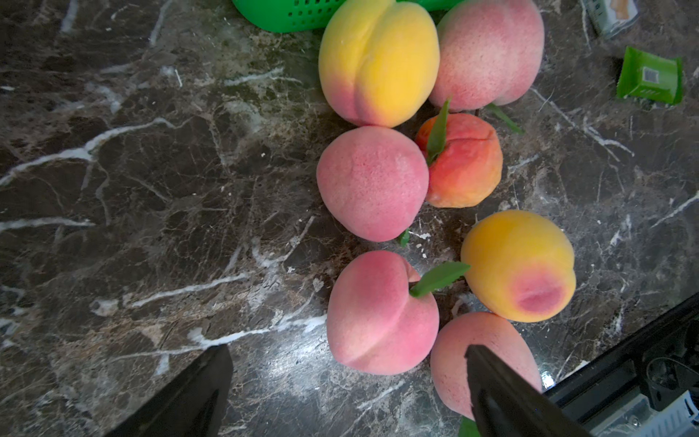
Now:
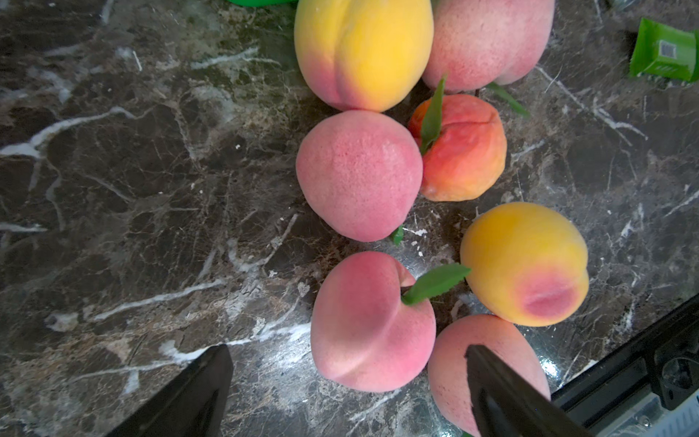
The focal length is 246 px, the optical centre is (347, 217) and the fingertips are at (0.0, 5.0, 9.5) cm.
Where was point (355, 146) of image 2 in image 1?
[372, 158]
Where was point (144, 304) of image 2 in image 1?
[176, 294]
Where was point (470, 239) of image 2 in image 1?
[469, 242]
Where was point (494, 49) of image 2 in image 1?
[492, 76]
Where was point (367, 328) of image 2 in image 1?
[380, 315]
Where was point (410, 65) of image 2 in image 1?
[419, 88]
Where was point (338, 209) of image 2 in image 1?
[355, 211]
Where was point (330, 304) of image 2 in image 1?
[346, 295]
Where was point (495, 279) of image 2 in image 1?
[492, 277]
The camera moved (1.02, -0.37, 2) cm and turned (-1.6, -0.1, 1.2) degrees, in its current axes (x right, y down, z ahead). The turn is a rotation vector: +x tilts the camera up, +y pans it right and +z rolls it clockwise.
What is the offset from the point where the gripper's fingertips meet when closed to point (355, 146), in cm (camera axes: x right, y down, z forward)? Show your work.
In image 1: (372, 158)
Lens distortion: small
With the camera's turn undone = (372, 158) rotated by (1.6, 0.1, -1.2) degrees = (371, 150)
Shift in x = 371 - 355 = 16 px
Pixels from centre = 371 - 347 = 24 px
Depth = (focal length · move right - pixels from centre · move ahead) / shift = (246 · 1.02 - 24 · 2) / 16 = (250.92 - 48) / 16 = 202.92 / 16 = 12.7 cm
Right of the camera ≈ 0.4 cm
Down from the camera ≈ -3.4 cm
From the fingertips = (right, down, depth) - fingertips = (0.4, -3.4, 12.7) - (0.0, 5.0, 9.5) = (0.4, -8.4, 3.2) cm
Would the fingertips close on that exact spot? no
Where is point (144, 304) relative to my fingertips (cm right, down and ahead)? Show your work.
In image 1: (176, 294)
Lens distortion: small
With the camera's turn undone = (176, 294) rotated by (1.6, 0.1, -1.2) degrees = (180, 290)
Shift in x = 180 - 144 = 36 px
Pixels from centre = 180 - 347 = -167 px
Depth = (focal length · move right - pixels from centre · move ahead) / shift = (246 · 1.02 - (-167) · 2) / 36 = (250.92 - (-334)) / 36 = 584.92 / 36 = 16.2 cm
Right of the camera ≈ -13.4 cm
Down from the camera ≈ 5.4 cm
From the fingertips = (right, down, depth) - fingertips = (-13.4, 5.4, 16.2) - (0.0, 5.0, 9.5) = (-13.4, 0.4, 6.7) cm
Would the fingertips close on that exact spot? no
